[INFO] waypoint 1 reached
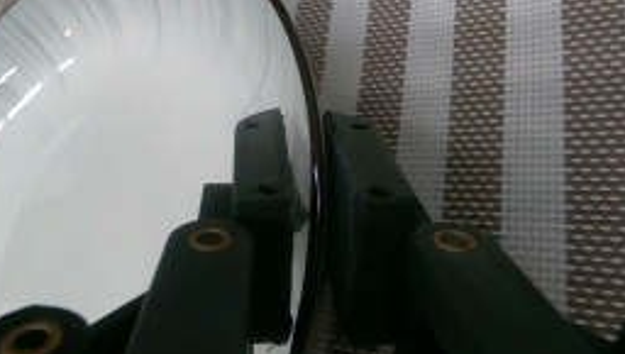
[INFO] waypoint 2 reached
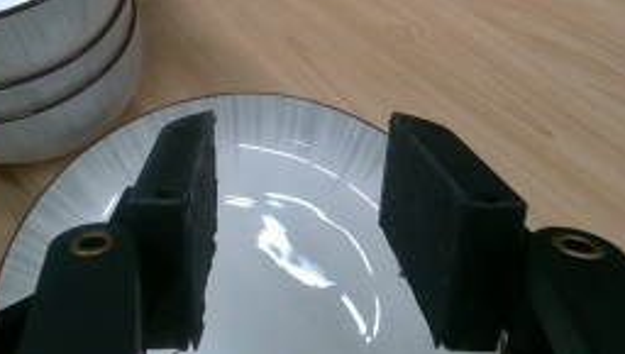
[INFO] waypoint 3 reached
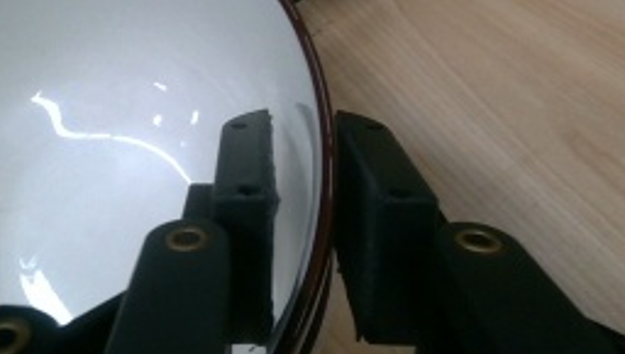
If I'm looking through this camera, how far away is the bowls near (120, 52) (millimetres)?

163

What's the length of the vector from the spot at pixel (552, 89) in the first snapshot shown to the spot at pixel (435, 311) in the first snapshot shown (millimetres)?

72

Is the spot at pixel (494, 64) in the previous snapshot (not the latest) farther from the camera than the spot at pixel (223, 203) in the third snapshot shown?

Yes

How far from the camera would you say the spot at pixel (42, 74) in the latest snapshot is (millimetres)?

167

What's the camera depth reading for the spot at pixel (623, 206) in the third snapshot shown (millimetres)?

179

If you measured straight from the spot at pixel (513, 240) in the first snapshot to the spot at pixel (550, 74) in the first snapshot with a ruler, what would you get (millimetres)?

37

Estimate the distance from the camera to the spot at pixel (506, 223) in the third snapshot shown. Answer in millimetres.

181

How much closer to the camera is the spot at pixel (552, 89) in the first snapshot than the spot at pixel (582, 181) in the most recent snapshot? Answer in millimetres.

67

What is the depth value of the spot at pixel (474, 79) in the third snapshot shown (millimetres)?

205

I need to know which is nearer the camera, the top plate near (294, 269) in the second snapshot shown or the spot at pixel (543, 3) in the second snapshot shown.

top plate near (294, 269) in the second snapshot shown

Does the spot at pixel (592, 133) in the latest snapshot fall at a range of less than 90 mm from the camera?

No

